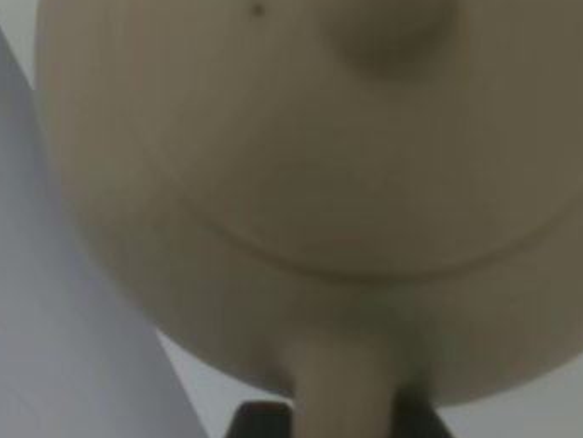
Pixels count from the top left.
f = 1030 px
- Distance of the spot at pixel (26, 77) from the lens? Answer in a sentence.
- It's 28.0 centimeters away.
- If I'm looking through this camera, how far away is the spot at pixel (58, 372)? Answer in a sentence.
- That's 30.1 centimeters.
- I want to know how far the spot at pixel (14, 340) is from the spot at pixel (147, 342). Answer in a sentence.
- That's roughly 3.8 centimeters.
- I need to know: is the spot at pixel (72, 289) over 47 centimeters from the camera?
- No
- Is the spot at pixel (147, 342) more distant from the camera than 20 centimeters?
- Yes
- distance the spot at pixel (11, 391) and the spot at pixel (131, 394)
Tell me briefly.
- Estimated: 3.5 centimeters.
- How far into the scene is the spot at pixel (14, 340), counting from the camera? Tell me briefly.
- Roughly 29.4 centimeters.
